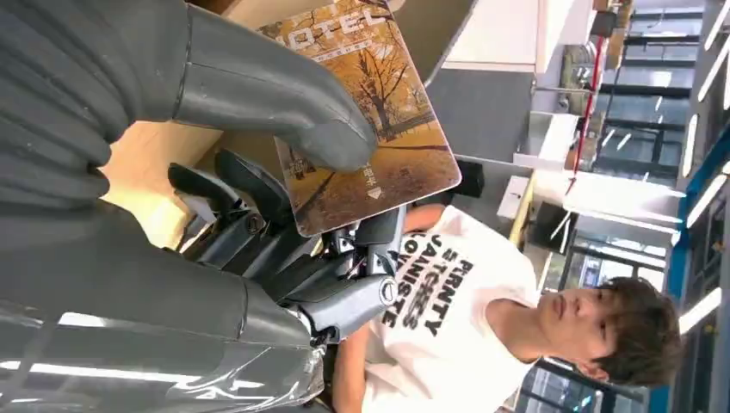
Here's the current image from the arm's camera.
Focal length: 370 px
pixel [498, 352] z-depth - 88.6 cm
camera range to pixel [485, 319] - 90.0 cm
sensor-to-pixel [455, 28] distance - 32.2 cm
Euclidean distance pixel [518, 375] to pixel [512, 209] - 206.9 cm
camera-to-pixel [518, 375] distance - 89.6 cm
pixel [512, 209] depth beyond pixel [374, 394] - 187.3 cm
